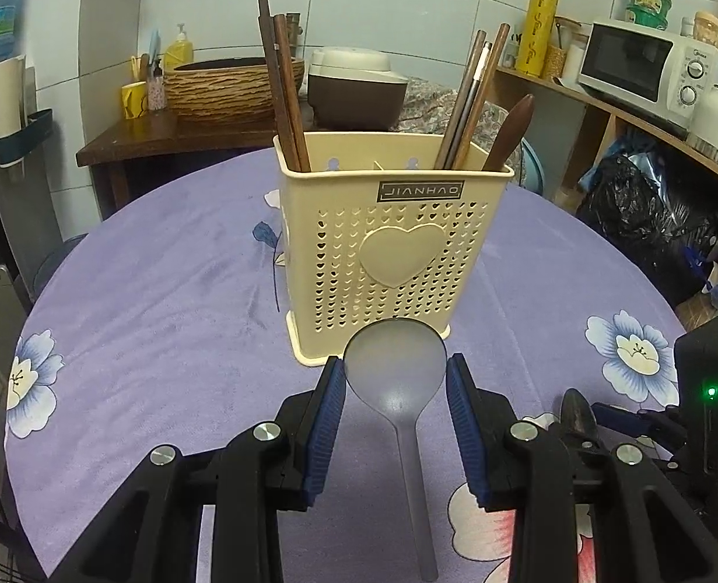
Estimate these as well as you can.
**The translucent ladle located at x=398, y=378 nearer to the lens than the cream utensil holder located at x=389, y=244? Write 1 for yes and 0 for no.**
1

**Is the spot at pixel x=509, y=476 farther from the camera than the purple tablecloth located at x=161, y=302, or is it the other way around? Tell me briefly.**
My answer is the purple tablecloth located at x=161, y=302.

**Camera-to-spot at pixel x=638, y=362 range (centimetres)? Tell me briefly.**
Somewhere near 28.6 cm.

